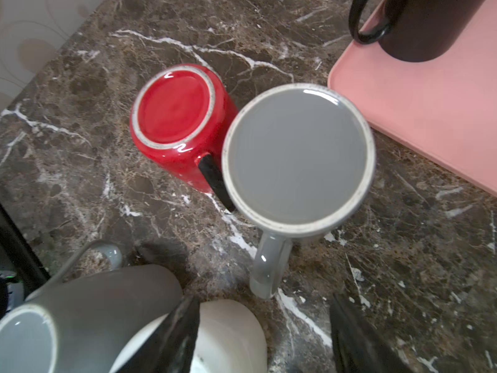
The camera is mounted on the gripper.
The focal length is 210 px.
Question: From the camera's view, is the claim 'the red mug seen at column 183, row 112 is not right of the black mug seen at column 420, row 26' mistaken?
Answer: No

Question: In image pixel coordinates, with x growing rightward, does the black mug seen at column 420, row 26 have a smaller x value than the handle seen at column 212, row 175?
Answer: No

